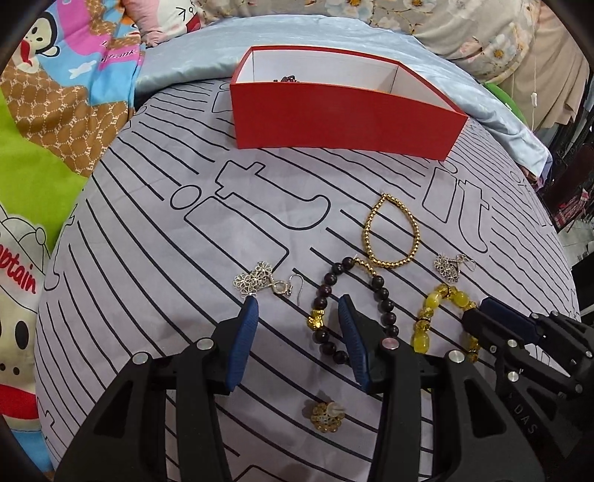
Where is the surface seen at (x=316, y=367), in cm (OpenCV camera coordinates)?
(1.0, 6.9, 11.0)

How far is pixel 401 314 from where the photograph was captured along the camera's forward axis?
0.13m

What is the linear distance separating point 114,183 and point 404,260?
0.26m

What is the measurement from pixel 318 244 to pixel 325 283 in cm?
2.7

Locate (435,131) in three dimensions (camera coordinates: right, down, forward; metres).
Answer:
(0.137, -0.109, 0.177)

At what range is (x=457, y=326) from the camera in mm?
123

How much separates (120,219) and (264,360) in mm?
155

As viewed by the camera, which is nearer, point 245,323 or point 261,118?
point 245,323

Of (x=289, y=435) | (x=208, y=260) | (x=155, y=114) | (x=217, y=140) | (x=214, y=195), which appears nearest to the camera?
(x=289, y=435)

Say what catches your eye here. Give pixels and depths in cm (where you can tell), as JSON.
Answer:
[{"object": "dark bead bracelet", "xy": [386, 308]}, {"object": "silver flower earring", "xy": [256, 282], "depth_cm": 13.3}, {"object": "red box", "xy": [345, 119], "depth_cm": 17.1}, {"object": "gold flower brooch", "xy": [327, 415], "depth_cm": 9.3}]

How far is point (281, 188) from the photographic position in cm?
17.0

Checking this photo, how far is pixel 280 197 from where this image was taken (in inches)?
6.51

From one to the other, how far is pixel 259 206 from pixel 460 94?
51.8cm

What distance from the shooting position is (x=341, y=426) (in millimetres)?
92

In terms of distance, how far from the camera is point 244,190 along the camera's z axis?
167mm

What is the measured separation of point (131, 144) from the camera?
7.69 inches

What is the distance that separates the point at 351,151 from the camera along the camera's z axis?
0.654 feet

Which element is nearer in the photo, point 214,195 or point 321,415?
point 321,415
